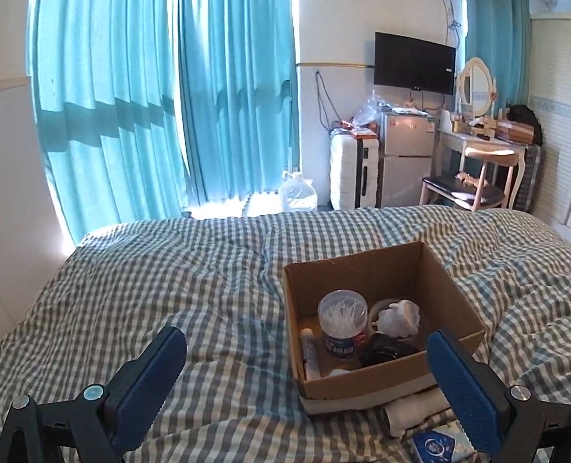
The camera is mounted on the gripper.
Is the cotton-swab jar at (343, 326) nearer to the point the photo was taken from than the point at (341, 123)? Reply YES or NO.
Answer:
YES
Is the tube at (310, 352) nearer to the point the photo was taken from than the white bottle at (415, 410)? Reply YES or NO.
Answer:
NO
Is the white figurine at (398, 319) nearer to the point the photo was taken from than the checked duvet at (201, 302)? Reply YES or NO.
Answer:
YES
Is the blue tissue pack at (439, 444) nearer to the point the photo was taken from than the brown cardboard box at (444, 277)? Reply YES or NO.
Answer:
YES
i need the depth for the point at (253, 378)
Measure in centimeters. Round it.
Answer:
34 centimeters
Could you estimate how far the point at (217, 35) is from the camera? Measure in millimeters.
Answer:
1897 millimeters
